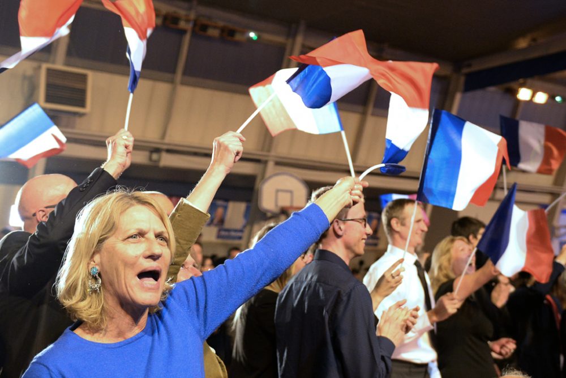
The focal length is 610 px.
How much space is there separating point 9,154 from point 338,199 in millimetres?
2017

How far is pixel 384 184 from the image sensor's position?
395 inches

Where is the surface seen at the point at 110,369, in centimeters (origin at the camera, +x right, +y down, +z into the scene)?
(-39, 41, 140)

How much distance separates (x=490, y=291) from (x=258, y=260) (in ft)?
11.1

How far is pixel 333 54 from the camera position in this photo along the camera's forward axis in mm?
2600

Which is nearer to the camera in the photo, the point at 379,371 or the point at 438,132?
the point at 379,371

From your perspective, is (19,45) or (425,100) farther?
(19,45)

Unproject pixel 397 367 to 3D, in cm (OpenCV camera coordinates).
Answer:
(60, 93, 321)

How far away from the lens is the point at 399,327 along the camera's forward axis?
2434 millimetres

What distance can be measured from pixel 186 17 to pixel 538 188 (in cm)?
714

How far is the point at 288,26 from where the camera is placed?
870 centimetres

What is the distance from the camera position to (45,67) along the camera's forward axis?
7.00 m

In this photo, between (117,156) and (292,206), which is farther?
(292,206)

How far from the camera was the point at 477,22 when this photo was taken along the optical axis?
8.27 meters

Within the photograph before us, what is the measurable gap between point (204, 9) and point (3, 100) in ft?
8.99

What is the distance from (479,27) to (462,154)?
5731 millimetres

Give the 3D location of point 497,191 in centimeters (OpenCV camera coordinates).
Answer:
(392, 4, 1117)

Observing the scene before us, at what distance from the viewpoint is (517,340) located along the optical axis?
4.57 m

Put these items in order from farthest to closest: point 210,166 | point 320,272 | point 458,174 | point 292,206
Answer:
point 292,206 > point 458,174 > point 320,272 > point 210,166

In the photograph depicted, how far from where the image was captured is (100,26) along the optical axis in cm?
726

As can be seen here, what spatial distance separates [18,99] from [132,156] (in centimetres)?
150

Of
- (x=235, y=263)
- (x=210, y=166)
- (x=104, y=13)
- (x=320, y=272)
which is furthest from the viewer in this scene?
(x=104, y=13)

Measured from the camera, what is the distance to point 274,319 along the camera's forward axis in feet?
9.14
